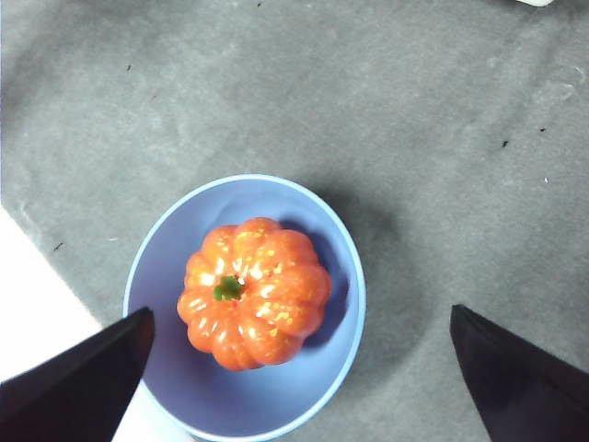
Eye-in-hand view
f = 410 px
Going by the hand-eye camera, the hand must shift toward the blue bowl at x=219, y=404 down.
From the fingertips, the distance to the orange pumpkin comes to 8.9 cm.
The left/right gap between the gripper fingers and the blue bowl measures 4.5 cm to the left.
Measured along the approach axis, the fingertips are short of the blue bowl by 6.9 cm.
